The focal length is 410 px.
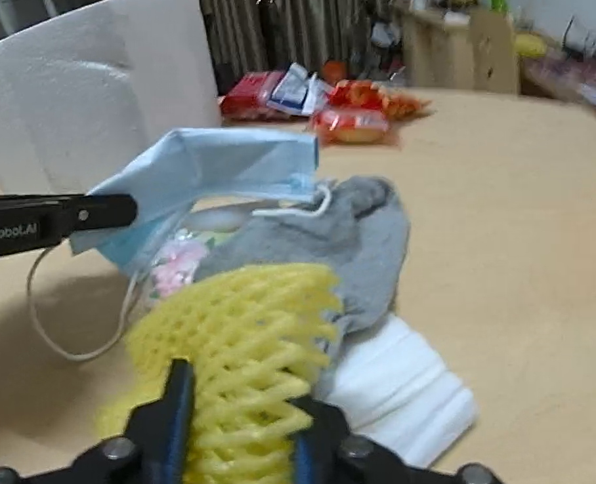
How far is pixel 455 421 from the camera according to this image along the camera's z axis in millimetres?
130

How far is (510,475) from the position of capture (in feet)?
0.39

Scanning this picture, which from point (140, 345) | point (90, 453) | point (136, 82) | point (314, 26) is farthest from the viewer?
point (314, 26)

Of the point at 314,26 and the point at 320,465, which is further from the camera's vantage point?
the point at 314,26

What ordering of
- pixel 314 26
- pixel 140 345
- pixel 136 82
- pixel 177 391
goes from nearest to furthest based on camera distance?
pixel 177 391 → pixel 140 345 → pixel 136 82 → pixel 314 26

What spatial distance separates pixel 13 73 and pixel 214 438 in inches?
11.02

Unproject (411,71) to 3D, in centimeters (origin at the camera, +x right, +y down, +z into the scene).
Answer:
(73.7, -105.7, 229.2)

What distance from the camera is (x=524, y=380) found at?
152mm

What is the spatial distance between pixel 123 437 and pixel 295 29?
365.0 centimetres

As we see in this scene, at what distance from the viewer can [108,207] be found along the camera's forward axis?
17.7cm

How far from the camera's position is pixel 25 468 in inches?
4.88

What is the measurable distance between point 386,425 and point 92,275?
0.655 feet

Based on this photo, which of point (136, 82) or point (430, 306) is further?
point (136, 82)

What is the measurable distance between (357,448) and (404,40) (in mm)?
2932

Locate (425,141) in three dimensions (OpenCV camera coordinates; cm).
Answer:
(12.3, -9.6, 36.3)

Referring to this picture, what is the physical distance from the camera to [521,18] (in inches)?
64.10

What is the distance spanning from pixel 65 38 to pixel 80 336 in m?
0.19

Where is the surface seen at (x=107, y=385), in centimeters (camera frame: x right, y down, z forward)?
(-8.7, 6.7, 16.4)

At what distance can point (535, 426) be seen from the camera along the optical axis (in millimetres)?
133

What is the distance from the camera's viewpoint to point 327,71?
3049mm

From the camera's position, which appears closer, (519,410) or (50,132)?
(519,410)

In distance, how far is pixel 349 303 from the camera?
6.93 inches

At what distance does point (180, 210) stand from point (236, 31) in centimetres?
360.6
